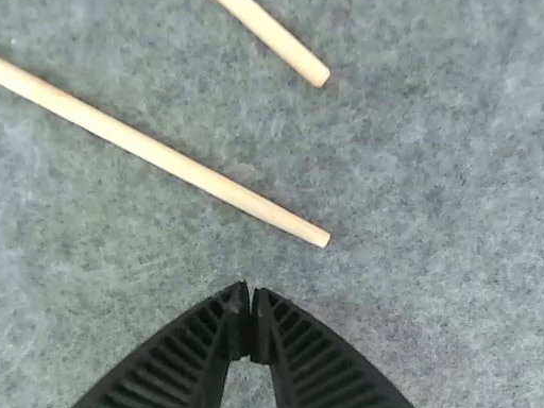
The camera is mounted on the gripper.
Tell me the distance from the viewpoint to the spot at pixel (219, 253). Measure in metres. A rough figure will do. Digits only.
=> 0.13
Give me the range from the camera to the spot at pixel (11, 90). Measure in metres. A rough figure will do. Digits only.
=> 0.12
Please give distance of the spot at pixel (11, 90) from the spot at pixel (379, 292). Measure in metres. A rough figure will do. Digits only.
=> 0.11
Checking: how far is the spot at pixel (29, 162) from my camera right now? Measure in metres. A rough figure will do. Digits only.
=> 0.12
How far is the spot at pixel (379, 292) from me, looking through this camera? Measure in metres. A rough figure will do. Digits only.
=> 0.14
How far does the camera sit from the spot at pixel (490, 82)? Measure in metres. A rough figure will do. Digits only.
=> 0.14
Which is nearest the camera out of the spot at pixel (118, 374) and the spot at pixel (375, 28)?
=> spot at pixel (118, 374)
